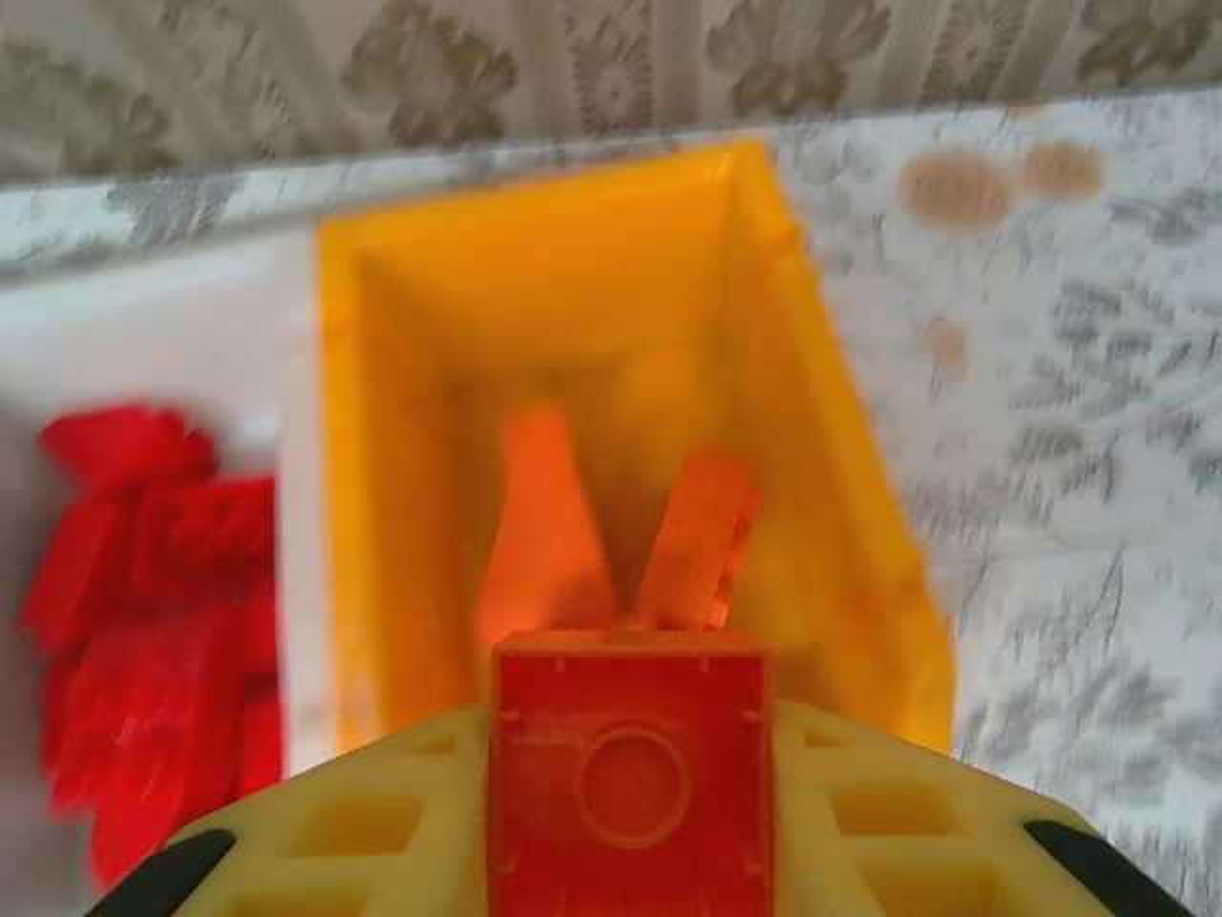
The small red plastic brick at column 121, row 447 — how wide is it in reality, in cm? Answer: 2.7 cm
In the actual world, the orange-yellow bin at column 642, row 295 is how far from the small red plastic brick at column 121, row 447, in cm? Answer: 16.5 cm
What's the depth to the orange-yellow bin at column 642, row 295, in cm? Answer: 22.6 cm
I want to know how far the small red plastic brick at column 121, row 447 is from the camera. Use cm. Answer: 22.4 cm
